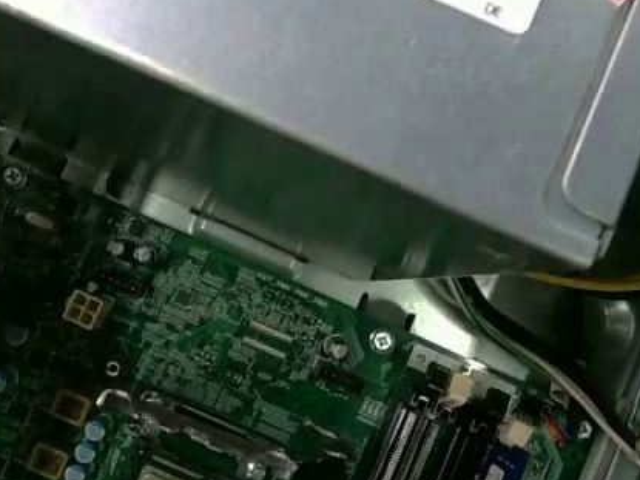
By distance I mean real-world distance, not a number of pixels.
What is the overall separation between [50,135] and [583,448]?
199mm

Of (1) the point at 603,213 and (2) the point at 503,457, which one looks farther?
(2) the point at 503,457

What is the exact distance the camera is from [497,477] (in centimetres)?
18.4

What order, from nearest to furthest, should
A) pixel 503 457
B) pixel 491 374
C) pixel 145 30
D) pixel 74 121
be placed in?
pixel 145 30 → pixel 74 121 → pixel 503 457 → pixel 491 374

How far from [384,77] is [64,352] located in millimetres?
168

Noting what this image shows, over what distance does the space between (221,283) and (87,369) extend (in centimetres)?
5.2

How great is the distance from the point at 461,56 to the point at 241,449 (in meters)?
0.163

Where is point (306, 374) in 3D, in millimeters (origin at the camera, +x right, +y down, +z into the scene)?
(-5, 45, 203)

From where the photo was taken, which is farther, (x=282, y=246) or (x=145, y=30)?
(x=282, y=246)

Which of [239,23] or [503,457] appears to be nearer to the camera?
[239,23]

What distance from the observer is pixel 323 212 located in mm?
101

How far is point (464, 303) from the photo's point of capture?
20.3 centimetres

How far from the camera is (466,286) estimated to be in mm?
202

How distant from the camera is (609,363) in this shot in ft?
0.734

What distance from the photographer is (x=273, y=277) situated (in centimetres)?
20.4

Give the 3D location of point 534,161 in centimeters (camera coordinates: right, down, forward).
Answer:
(2.2, -0.8, 6.5)

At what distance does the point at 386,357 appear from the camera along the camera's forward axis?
0.205m

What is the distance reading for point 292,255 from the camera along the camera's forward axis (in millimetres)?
206

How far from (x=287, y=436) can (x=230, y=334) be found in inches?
1.51

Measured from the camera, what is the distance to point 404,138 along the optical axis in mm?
64

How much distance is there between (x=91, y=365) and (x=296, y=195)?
131mm

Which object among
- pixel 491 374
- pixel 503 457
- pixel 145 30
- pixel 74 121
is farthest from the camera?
pixel 491 374

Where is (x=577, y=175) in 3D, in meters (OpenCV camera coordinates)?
(0.027, -0.007, 0.065)
